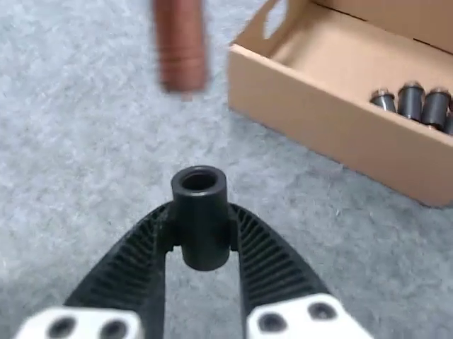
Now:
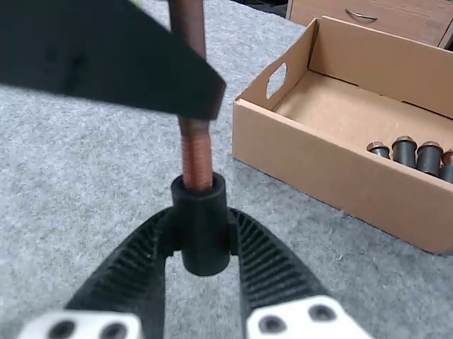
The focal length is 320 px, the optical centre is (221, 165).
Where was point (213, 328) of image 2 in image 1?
[211, 282]
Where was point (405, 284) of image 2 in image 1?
[399, 237]
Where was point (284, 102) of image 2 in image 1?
[285, 42]
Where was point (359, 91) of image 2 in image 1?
[367, 27]
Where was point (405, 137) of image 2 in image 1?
[413, 82]
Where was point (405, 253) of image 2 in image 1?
[403, 206]
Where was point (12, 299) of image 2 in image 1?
[14, 260]
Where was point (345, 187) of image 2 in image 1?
[346, 141]
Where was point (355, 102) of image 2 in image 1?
[361, 40]
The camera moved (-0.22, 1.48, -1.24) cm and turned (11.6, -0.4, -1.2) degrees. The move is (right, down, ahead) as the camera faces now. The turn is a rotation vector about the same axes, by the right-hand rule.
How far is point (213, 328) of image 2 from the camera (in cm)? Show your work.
In image 1: (211, 282)
Lens distortion: small
Without the rotation = (211, 282) rotated by (-11.6, 0.4, 1.2) degrees = (209, 362)
Parallax in y = 362 - 328 = 34 px
Pixels from centre = 362 - 165 = 197 px
Depth = (focal length * move down - pixels from centre * move ahead) / parallax = (320 * 1.48 - 197 * (-1.24)) / 34 = (473.6 - (-244.28)) / 34 = 717.88 / 34 = 21.1 cm
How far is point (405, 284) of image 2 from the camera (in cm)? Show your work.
In image 1: (399, 237)
Lens distortion: small
Without the rotation = (399, 237) rotated by (-11.6, 0.4, 1.2) degrees = (412, 314)
Parallax in y = 314 - 284 = 30 px
Pixels from centre = 314 - 165 = 149 px
Depth = (focal length * move down - pixels from centre * move ahead) / parallax = (320 * 1.48 - 149 * (-1.24)) / 30 = (473.6 - (-184.76)) / 30 = 658.36 / 30 = 21.9 cm
